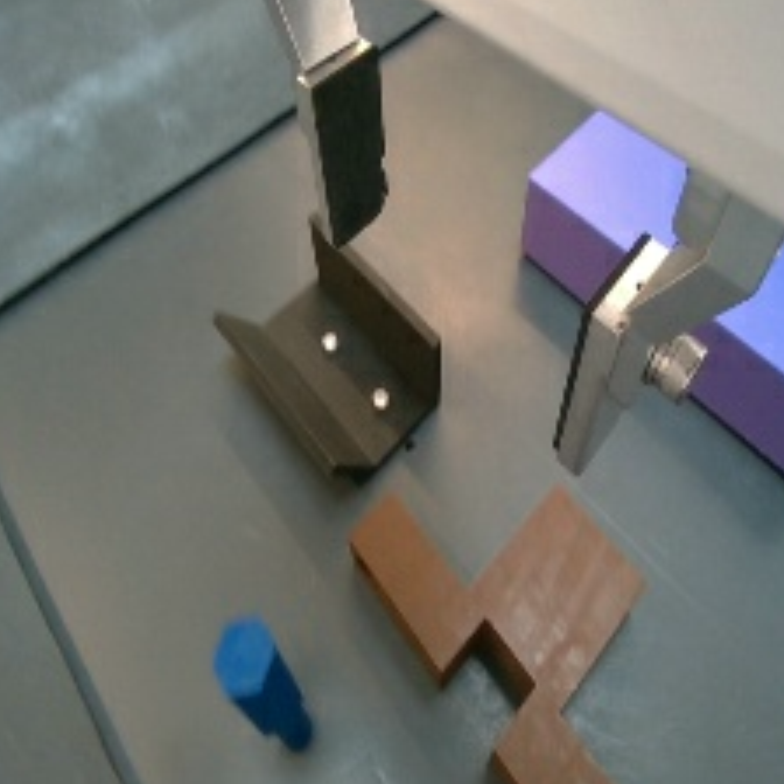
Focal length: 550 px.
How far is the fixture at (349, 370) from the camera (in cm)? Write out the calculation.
Real span ≈ 11.9 cm
Edges: (289, 305), (410, 436)
Span in the image = √((410 − 289)² + (436 − 305)²) = 178 px
Depth = focal length × real span / span in the image = 550 × 11.9 / 178 = 36.8 cm
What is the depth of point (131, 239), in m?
0.43
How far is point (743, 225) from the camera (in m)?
0.09
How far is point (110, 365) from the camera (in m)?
0.37
